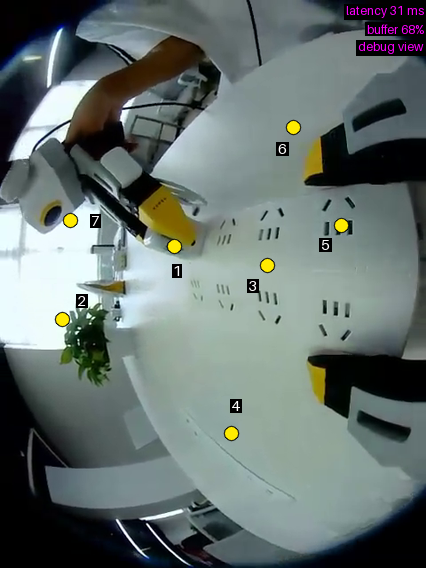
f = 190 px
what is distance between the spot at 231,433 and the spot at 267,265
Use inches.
9.5 inches

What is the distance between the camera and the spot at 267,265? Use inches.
4.3 inches

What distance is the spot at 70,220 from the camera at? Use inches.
61.9 inches

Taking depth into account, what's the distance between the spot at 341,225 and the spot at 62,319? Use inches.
97.4 inches

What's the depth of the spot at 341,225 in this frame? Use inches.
2.9 inches

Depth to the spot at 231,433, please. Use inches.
7.6 inches

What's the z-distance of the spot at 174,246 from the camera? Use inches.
6.0 inches

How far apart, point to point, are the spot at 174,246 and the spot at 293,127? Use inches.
5.9 inches

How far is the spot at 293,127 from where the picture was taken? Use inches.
4.6 inches

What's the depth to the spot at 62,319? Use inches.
61.3 inches

